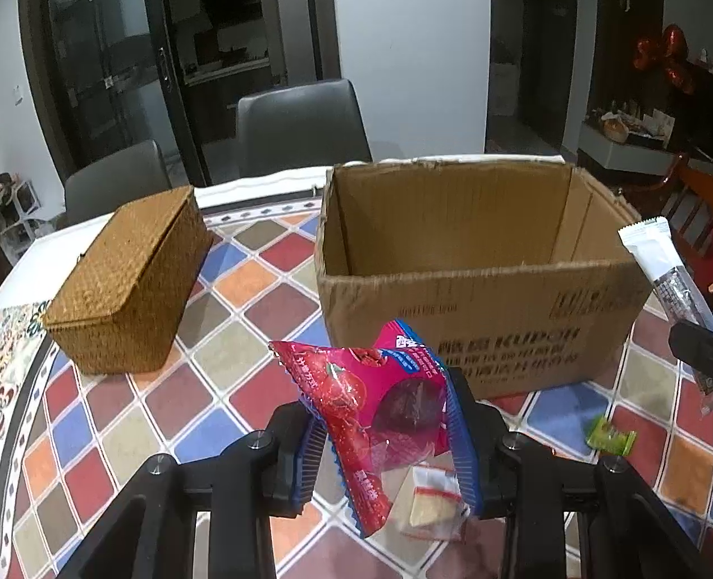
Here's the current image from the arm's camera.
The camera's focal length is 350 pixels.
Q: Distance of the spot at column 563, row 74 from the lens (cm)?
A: The camera is 201.0 cm from the spot at column 563, row 74.
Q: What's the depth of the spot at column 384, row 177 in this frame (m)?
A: I'd estimate 0.281 m.
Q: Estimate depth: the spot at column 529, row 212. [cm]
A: It's about 29.9 cm away.
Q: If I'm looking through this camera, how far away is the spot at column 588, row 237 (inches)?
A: Roughly 10.3 in.
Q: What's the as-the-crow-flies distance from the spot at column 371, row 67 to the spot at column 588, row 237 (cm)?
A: About 119.2 cm, straight-line.
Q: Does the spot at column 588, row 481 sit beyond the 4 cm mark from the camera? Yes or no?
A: yes
